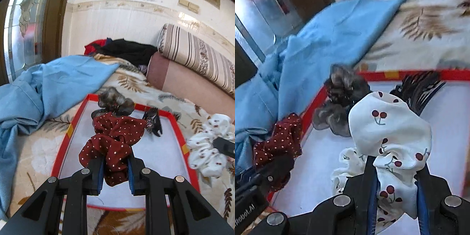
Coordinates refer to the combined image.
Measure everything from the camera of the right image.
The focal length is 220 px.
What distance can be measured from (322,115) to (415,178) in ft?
0.766

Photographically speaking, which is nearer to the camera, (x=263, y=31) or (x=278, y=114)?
(x=278, y=114)

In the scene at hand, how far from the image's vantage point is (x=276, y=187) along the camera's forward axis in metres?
0.197

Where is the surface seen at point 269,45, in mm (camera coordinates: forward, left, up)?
(1031, 442, 355)

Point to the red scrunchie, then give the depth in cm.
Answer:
[279, 141], 22.0 cm

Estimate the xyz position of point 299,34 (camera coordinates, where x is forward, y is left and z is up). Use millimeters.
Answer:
(739, 204, 294)

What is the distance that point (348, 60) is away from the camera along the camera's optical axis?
1.533ft

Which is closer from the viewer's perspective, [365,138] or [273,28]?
[365,138]

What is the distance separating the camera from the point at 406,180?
102mm

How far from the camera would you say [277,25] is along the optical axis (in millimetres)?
1019

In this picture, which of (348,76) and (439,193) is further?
(348,76)

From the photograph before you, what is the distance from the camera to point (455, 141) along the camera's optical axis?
24.0cm

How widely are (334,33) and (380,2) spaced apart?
0.168 m

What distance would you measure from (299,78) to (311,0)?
83.0 centimetres

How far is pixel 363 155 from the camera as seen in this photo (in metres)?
0.119

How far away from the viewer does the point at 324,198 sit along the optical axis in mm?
272

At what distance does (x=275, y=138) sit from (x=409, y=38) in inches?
14.11

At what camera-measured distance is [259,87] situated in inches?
19.37

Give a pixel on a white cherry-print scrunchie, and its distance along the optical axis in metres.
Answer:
[390, 130], 0.112 metres
